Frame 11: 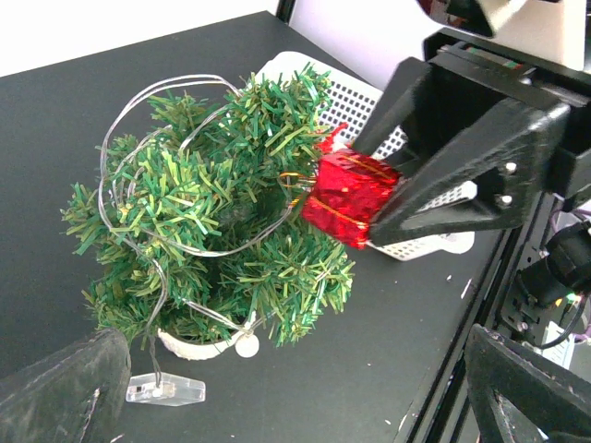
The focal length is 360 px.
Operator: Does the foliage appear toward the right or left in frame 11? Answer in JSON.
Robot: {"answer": "left"}
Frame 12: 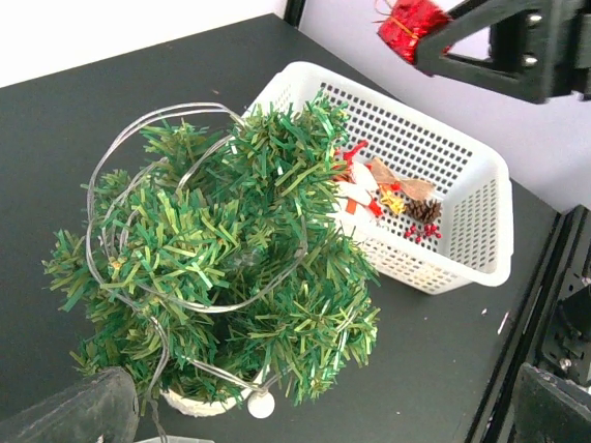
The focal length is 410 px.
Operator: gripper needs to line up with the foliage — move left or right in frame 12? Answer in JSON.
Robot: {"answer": "left"}
